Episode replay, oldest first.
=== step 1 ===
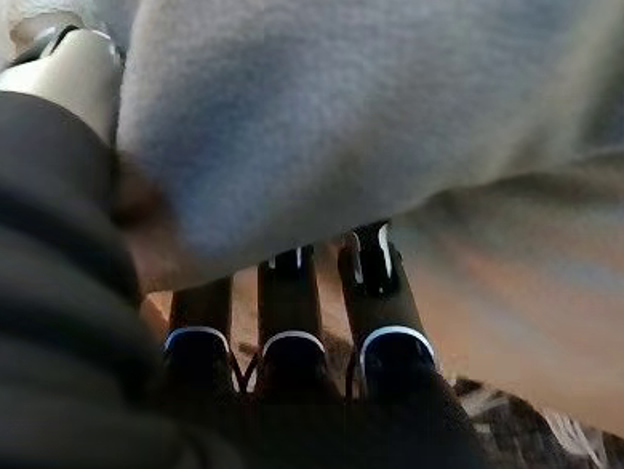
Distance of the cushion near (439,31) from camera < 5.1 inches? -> yes
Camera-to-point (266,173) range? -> 3.1 inches
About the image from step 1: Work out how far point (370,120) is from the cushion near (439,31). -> 0.6 inches
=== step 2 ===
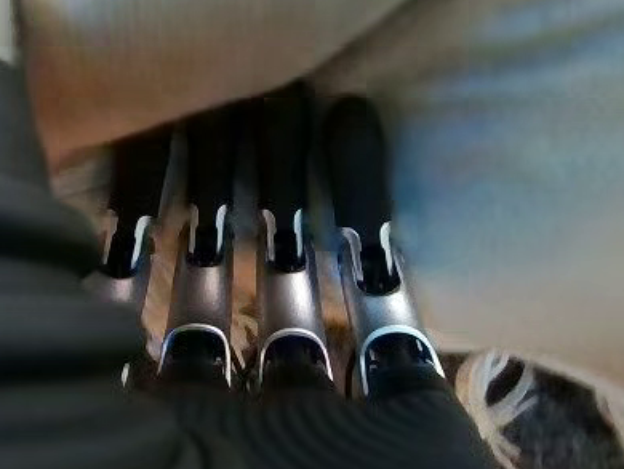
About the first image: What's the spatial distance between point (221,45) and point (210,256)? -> 1.4 inches
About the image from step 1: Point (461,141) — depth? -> 3.1 inches
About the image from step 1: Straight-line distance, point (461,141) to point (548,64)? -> 0.6 inches
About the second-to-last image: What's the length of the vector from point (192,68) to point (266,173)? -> 0.8 inches
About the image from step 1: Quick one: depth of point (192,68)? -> 2.9 inches
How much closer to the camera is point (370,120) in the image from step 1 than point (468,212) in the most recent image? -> 1.6 inches
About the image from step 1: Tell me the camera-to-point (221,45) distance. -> 2.8 inches
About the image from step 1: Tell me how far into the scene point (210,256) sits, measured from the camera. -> 3.5 inches
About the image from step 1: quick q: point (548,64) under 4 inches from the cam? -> yes
